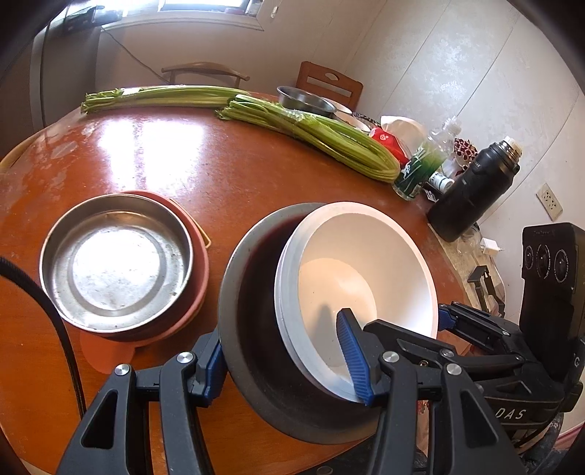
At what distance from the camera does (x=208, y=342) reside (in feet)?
0.284

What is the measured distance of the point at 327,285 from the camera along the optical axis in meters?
0.144

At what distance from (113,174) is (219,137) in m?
0.194

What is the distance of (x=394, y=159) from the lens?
16.22 inches

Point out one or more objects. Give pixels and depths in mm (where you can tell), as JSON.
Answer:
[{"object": "round brown table", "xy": [183, 164], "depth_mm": 272}, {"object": "black flask", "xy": [472, 190], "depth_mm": 337}, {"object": "green bottle", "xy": [417, 172], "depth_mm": 401}, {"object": "metal pan", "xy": [117, 256], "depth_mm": 150}, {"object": "metal bowl", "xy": [305, 99]}, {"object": "dark grey bowl", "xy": [252, 300], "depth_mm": 104}]

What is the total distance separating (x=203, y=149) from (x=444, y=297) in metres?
0.466

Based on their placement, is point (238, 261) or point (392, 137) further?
point (392, 137)

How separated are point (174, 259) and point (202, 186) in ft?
0.414

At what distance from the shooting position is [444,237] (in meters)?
0.426

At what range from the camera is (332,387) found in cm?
7.7

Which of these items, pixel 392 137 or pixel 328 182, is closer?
pixel 328 182

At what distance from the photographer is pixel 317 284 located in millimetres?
142

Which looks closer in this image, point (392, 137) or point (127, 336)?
point (127, 336)

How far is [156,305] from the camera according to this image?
143mm

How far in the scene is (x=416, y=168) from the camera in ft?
1.308

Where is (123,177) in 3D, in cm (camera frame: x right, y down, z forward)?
(-22.1, -10.4, 22.3)

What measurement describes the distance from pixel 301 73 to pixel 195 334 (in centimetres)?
125.7

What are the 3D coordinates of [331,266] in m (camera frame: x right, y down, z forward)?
(0.028, 0.007, 0.149)
